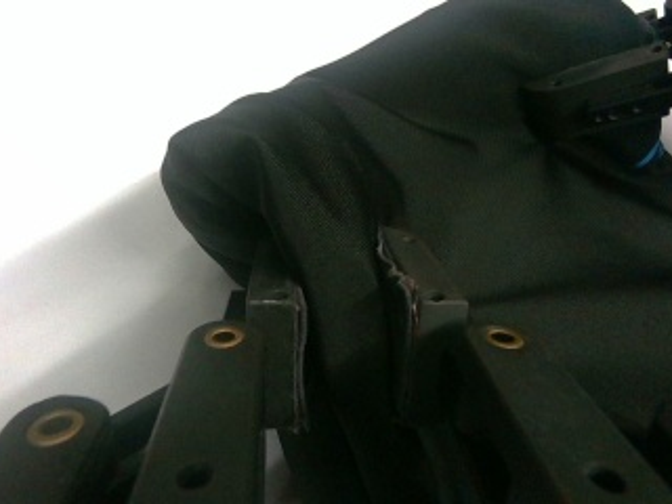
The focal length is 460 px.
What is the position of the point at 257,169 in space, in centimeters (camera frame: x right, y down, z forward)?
(-1.7, -1.8, 9.6)

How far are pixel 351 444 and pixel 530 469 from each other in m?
0.04

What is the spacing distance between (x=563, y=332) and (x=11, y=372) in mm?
168

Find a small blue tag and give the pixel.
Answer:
[649, 156]

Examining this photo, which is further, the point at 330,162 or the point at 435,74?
the point at 435,74

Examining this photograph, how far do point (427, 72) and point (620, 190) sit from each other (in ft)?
0.32

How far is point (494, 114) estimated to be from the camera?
17.2 cm

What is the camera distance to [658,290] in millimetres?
178

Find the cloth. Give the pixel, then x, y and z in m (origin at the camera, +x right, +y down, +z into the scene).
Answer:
[479, 190], at (0.050, -0.022, 0.167)

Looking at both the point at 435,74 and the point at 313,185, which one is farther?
the point at 435,74

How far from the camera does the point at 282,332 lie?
0.08 m

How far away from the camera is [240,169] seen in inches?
3.82

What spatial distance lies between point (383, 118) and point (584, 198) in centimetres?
9.3

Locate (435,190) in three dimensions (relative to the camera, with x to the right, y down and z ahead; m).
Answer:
(0.032, -0.020, 0.154)

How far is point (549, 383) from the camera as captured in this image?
63mm

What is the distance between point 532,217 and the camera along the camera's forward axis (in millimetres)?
174

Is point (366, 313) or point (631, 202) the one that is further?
point (631, 202)

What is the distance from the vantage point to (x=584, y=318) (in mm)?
165

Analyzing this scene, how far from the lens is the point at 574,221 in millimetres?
181
